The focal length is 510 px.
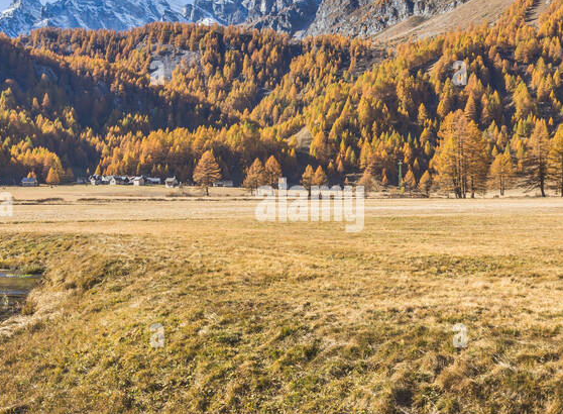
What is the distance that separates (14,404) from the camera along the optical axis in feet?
50.2

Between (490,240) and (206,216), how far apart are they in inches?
1515

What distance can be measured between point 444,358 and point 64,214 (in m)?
66.2

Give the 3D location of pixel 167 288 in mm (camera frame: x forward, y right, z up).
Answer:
(23827, -5200, -3899)

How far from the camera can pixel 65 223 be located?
57006mm

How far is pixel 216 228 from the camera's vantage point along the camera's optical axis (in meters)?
49.8

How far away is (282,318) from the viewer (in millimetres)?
18298

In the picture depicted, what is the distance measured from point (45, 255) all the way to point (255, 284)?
74.1ft

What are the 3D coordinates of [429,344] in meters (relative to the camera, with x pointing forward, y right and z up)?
(14.97, 4.50, -4.23)

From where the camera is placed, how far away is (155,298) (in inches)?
880

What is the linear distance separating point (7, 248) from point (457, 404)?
131 feet

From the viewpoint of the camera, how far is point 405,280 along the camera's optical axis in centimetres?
2418

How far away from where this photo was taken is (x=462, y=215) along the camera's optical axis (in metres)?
68.7

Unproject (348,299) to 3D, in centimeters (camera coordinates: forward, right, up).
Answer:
(2022, 274, -381)

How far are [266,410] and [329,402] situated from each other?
1729mm

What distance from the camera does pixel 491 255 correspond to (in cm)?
3141

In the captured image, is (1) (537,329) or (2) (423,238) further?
(2) (423,238)

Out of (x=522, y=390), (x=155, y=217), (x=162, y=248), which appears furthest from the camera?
(x=155, y=217)

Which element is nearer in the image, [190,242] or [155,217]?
[190,242]

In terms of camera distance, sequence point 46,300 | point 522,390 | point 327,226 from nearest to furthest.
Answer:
point 522,390 → point 46,300 → point 327,226

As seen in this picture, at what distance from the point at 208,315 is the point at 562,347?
1210cm

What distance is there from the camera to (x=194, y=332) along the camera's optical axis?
1808 centimetres

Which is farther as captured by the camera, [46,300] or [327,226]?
[327,226]
